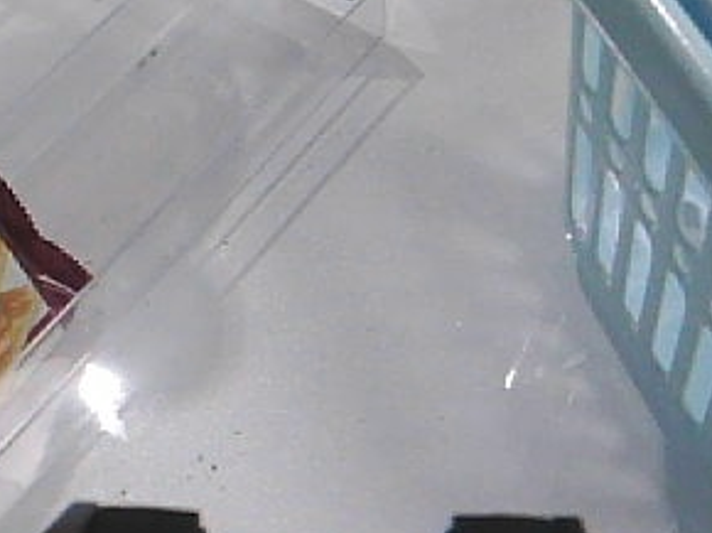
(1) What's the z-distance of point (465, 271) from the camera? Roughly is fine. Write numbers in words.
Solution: Forty-three centimetres.
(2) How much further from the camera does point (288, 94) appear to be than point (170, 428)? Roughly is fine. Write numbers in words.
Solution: Eight centimetres.
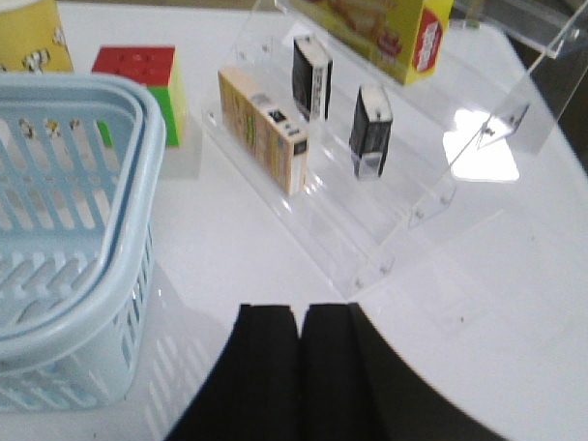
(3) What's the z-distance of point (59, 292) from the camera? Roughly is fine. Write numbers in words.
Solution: Forty-four centimetres.
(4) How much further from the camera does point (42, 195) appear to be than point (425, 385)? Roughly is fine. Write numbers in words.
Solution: Thirty-four centimetres.
